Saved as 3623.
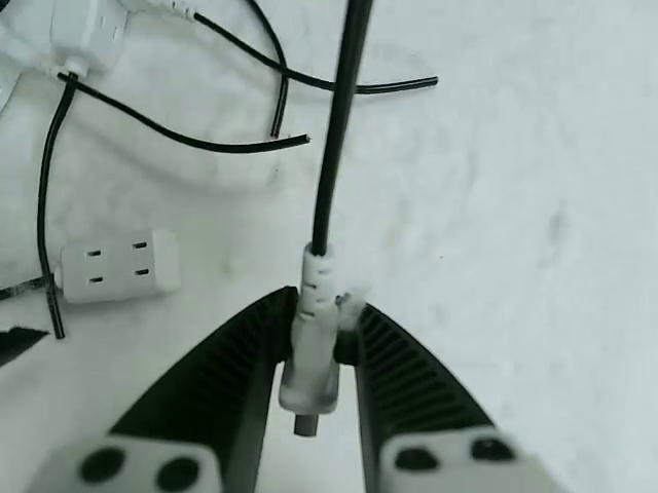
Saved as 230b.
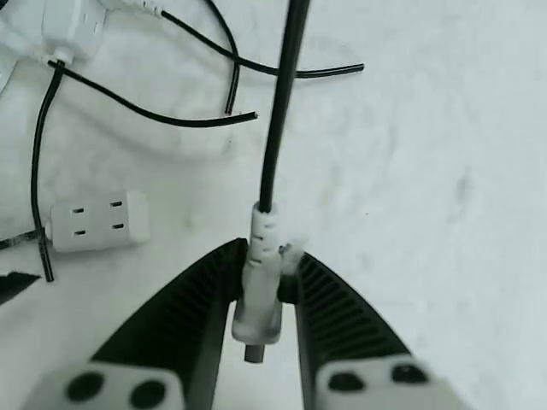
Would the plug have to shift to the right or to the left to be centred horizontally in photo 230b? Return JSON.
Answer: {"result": "right"}
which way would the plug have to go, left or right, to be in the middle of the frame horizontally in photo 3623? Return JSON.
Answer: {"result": "right"}
